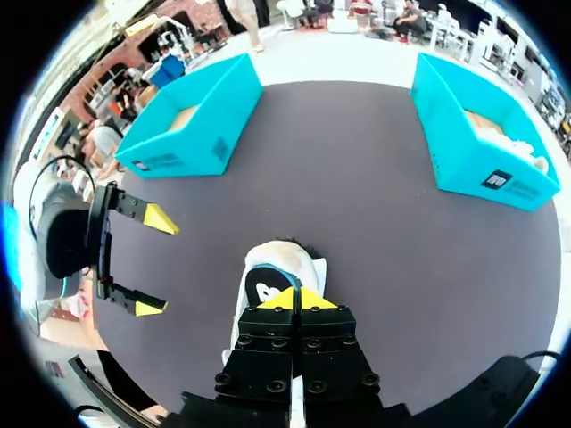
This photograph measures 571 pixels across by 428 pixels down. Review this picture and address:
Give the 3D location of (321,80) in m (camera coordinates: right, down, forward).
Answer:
(0.066, -0.385, 0.415)

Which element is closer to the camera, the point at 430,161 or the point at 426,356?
the point at 426,356

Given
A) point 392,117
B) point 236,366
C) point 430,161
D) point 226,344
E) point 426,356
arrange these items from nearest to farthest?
point 236,366 < point 426,356 < point 226,344 < point 430,161 < point 392,117

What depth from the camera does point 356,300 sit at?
23.6cm

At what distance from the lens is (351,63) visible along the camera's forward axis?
414 millimetres

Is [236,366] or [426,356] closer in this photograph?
[236,366]

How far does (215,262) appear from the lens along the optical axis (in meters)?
0.296

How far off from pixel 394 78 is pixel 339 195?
17.66 inches

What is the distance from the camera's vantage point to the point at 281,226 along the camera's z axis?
29.4cm

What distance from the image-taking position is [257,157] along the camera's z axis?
35.3 cm

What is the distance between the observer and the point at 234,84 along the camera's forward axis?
311 mm

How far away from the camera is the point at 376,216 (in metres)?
0.269

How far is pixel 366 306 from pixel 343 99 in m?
0.430

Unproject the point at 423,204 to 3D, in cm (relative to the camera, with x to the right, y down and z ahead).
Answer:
(20.5, -2.4, 25.8)

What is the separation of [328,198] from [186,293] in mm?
310

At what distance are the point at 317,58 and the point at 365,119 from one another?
1.052 feet

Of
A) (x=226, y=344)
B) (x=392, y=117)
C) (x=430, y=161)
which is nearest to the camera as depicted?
(x=226, y=344)

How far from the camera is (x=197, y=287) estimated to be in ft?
0.941

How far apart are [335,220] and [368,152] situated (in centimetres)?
14.4

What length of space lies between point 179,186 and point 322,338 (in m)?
0.443

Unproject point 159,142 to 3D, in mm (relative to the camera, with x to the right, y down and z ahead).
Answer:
(-255, -142, 255)

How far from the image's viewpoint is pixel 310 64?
445mm

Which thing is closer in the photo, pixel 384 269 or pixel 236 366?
pixel 236 366
